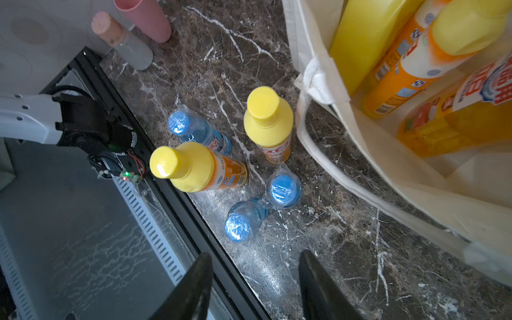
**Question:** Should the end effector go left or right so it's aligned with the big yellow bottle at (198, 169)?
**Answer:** Left.

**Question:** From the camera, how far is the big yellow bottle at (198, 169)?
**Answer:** 189mm.

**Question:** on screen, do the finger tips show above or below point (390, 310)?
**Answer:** Above.

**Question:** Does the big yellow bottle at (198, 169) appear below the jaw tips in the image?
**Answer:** No.

